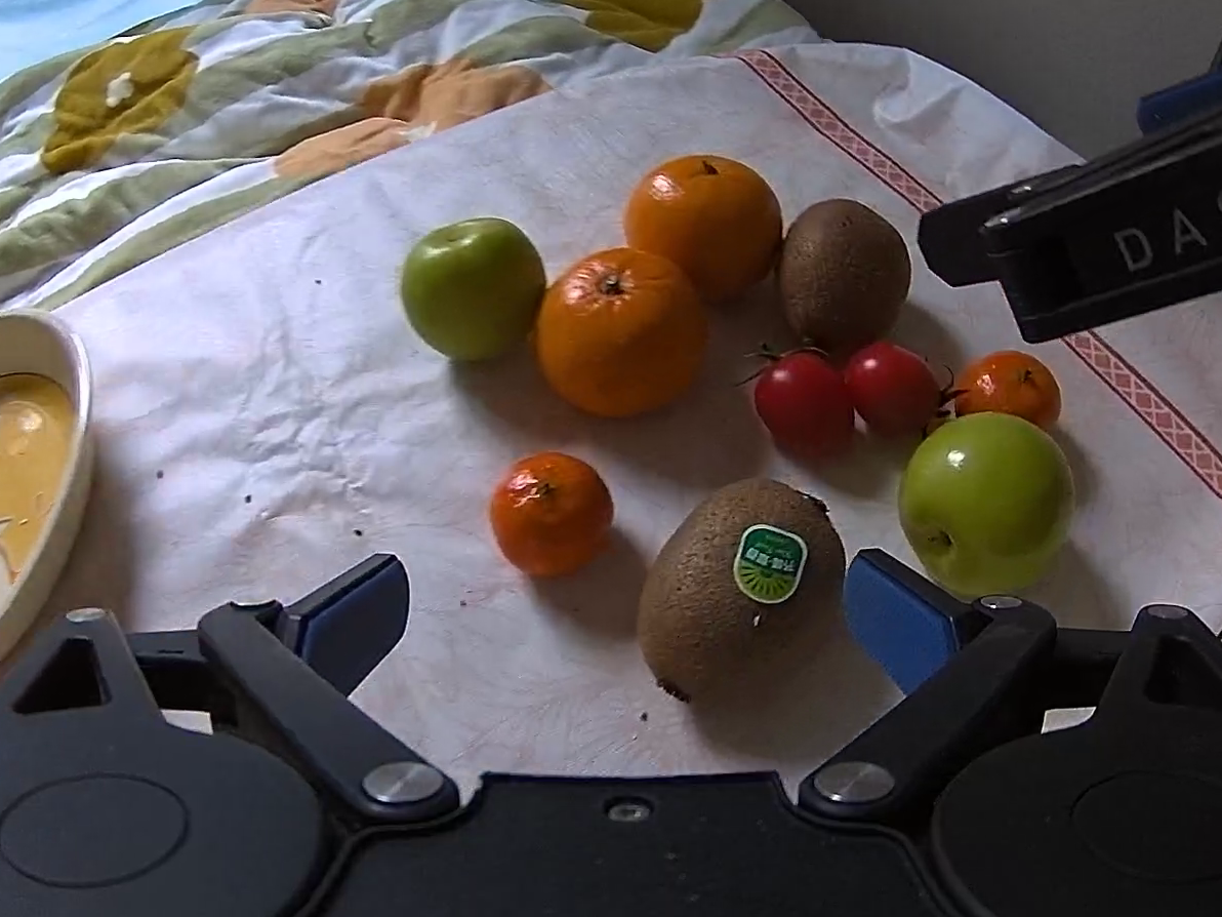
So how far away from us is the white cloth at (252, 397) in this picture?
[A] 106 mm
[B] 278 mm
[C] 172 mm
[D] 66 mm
B
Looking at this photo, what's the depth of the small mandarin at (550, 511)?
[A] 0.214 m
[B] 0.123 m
A
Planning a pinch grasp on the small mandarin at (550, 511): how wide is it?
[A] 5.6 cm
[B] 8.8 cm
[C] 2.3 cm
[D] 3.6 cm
D
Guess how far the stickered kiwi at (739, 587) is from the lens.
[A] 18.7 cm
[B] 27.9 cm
A
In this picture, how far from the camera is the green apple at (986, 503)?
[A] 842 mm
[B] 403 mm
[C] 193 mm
C
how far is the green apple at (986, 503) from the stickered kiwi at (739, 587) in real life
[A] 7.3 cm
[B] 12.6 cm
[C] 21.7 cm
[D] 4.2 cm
A
